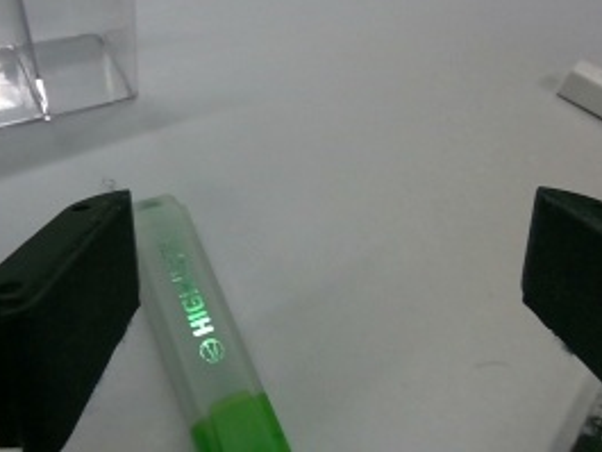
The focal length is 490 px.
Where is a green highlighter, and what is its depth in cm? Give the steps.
Location: (223, 400)
Edges: (159, 349), (230, 319)
Span in pixels = √((230 - 159)² + (349 - 319)²) = 77 px
Physical span ≈ 2.4 cm
Distance from the camera = focal length · physical span / span in pixels = 490 · 2.4 / 77 = 15.3 cm
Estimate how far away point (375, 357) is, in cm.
17.4
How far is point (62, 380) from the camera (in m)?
0.067
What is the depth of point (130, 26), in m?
0.214
